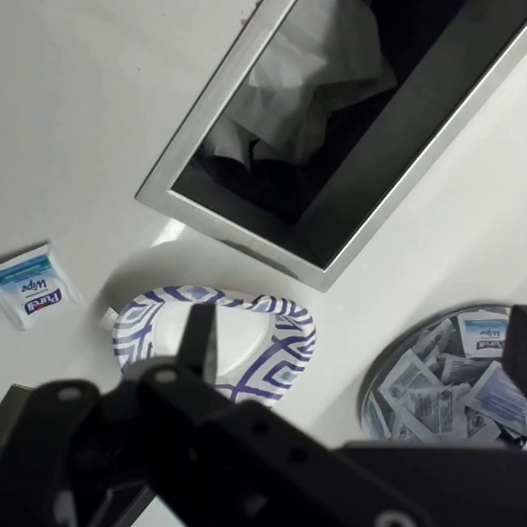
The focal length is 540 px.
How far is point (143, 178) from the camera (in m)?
0.356
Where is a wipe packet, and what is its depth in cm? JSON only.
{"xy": [31, 288], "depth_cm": 37.5}
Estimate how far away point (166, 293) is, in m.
0.377
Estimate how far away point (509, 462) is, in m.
0.092
